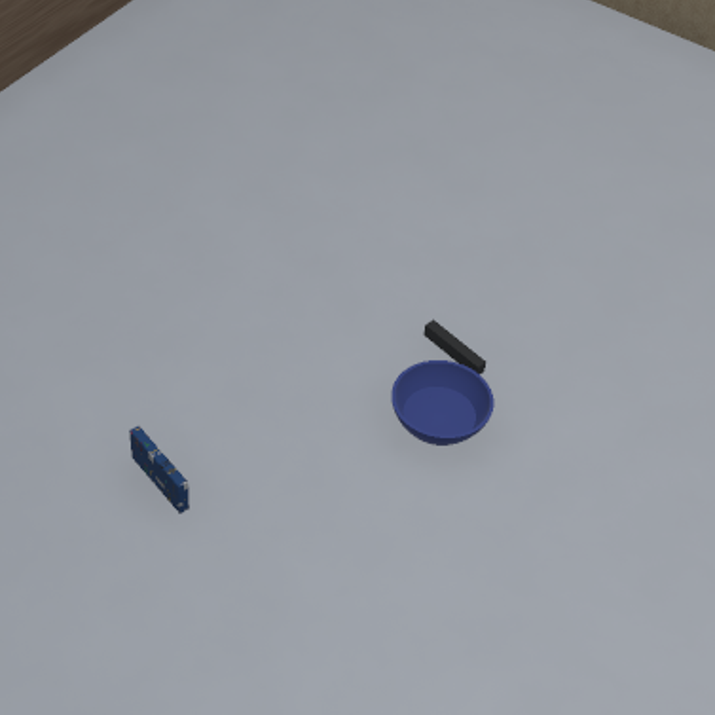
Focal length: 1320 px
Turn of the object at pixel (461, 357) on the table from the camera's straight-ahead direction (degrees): 47
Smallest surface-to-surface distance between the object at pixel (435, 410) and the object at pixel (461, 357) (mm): 21
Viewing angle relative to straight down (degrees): 43
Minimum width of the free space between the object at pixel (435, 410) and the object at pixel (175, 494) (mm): 190
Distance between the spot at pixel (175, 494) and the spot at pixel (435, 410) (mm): 243
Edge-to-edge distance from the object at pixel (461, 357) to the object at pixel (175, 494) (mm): 284
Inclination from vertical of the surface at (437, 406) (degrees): 90
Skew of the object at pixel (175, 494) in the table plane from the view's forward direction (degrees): 43
